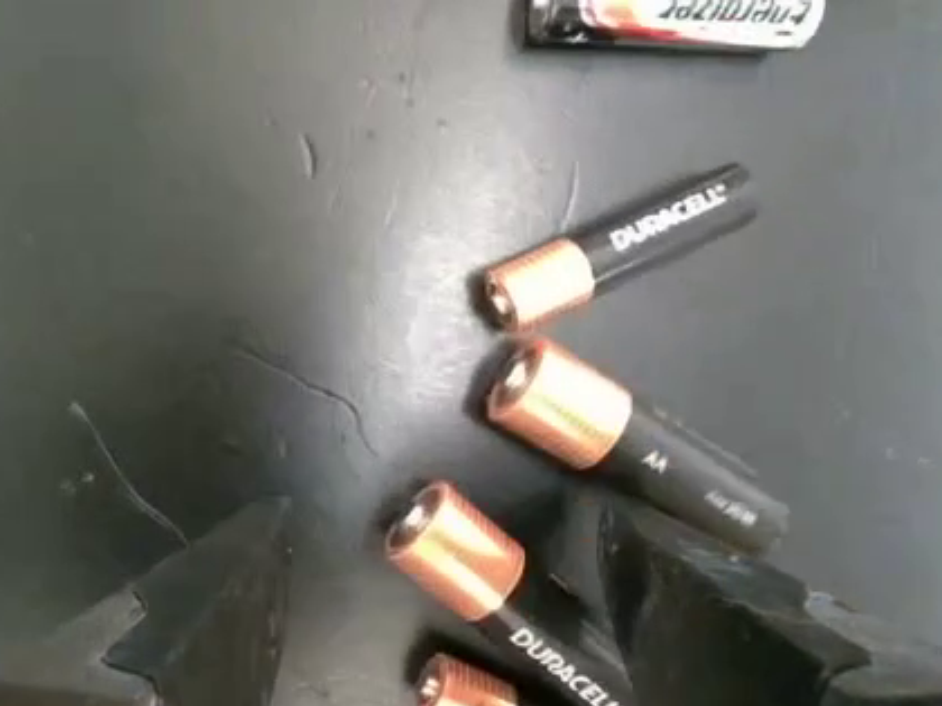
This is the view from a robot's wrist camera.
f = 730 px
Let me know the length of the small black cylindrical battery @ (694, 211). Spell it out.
two inches
